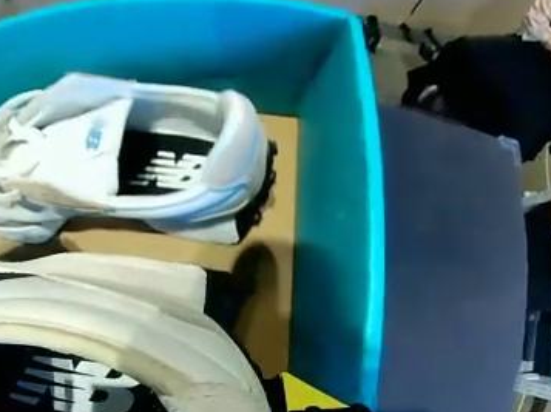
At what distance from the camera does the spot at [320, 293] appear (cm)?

approximately 19.7 cm

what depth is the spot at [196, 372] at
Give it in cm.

approximately 6.9 cm

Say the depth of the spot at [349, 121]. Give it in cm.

approximately 17.1 cm

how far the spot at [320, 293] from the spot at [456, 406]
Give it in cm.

approximately 24.6 cm

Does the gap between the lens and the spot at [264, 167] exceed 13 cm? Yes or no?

yes

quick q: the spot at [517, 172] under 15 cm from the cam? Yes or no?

no

